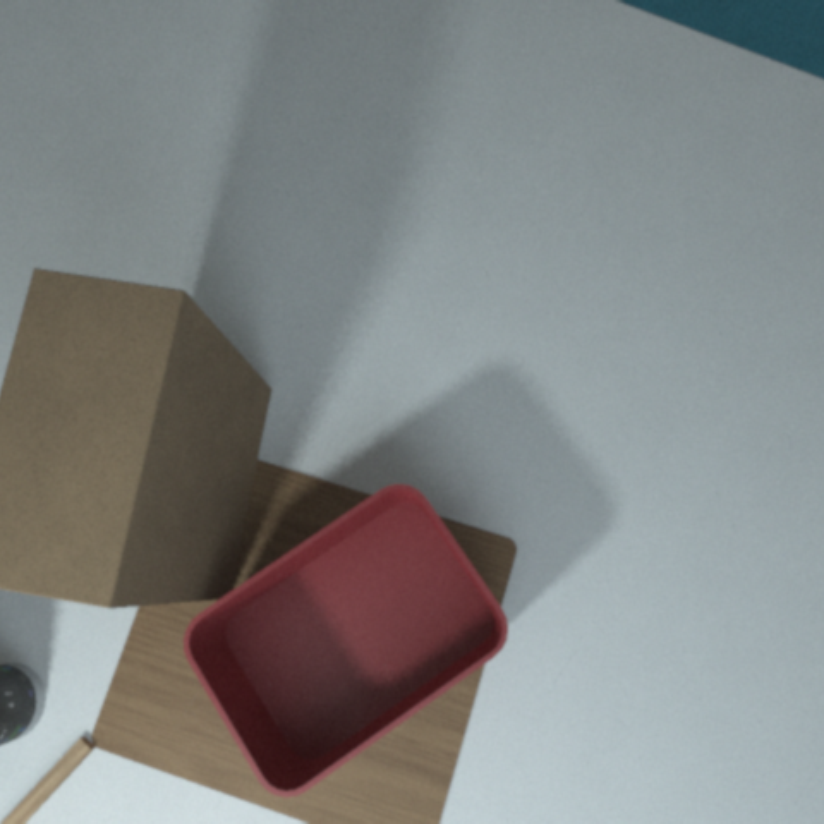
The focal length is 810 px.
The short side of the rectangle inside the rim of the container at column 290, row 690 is 4.9in.
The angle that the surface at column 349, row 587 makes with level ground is 0 degrees.
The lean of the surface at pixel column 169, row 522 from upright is 0 degrees.
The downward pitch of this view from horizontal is 78 degrees.
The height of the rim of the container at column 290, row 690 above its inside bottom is 3.7in.
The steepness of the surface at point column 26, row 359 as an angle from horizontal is 0 degrees.
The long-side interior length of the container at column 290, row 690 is 7.1in.
